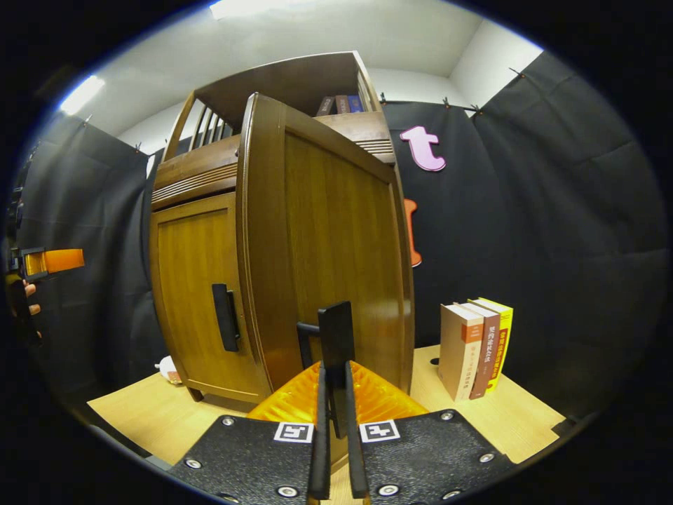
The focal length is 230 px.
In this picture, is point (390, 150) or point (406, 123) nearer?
point (390, 150)

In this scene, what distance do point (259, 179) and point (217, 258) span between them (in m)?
0.295

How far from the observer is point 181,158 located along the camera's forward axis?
0.400 meters

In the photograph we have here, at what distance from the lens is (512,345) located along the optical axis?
75.0cm

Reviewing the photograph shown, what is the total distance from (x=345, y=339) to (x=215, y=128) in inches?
38.52

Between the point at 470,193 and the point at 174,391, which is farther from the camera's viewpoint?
the point at 470,193

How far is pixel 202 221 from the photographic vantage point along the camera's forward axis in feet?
1.285

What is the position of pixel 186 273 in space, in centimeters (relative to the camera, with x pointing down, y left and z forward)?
(4.8, 31.8, 39.6)

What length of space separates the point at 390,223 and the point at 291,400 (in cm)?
31.9

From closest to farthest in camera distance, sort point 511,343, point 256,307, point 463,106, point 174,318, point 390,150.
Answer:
point 256,307 < point 390,150 < point 174,318 < point 511,343 < point 463,106

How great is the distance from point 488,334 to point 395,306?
25.2 cm

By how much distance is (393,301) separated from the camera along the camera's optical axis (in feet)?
1.125

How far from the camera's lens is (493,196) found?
2.792 ft

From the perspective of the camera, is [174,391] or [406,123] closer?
[174,391]

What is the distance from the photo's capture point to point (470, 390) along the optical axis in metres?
0.384

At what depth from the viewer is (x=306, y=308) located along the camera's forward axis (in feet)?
0.602

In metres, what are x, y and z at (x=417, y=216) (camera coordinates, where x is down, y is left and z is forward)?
(-0.172, -0.339, 0.883)

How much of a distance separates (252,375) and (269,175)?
437 millimetres

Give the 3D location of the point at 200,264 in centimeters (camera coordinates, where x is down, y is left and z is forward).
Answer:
(2.5, 27.4, 39.2)

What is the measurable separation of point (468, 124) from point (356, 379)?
140.4cm

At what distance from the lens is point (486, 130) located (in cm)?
86.6

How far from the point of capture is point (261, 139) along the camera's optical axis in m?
0.157

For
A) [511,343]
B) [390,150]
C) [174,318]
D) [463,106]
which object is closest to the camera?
[390,150]
